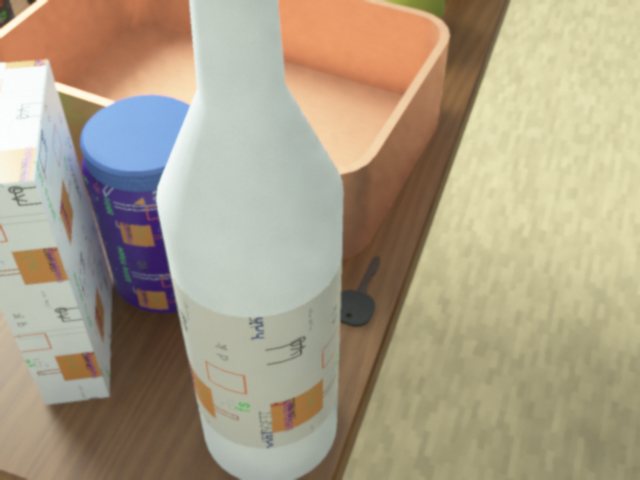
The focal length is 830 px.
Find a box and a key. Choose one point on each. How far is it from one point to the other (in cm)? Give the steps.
Box: at (50, 243), depth ~ 39.0 cm
Key: at (359, 300), depth ~ 53.5 cm
Gap across the image ~ 15.6 cm
Depth gap = 53.5 - 39.0 = 14.5 cm
Straight-line distance = sqrt(gap across the image**2 + depth gap**2) = sqrt(15.6**2 + 14.5**2) = 21.3 cm
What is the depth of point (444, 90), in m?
0.686
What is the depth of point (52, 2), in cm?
63.7
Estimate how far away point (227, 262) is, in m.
0.318
